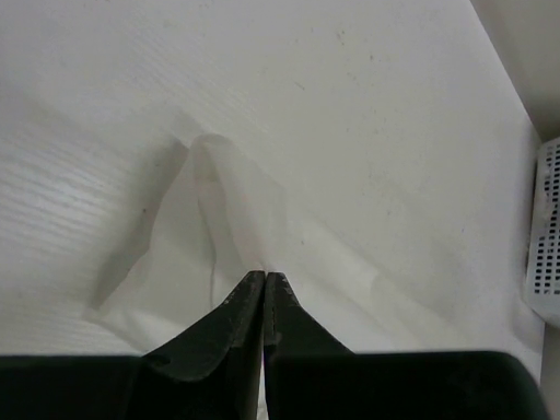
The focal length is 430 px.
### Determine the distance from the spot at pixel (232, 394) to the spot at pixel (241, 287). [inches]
2.4in.

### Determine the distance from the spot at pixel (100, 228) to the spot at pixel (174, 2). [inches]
4.8in.

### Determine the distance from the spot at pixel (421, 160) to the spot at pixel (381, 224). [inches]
3.8in.

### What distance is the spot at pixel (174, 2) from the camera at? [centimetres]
22.5cm.

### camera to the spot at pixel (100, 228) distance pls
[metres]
0.191m.

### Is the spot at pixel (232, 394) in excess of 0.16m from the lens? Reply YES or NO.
NO.

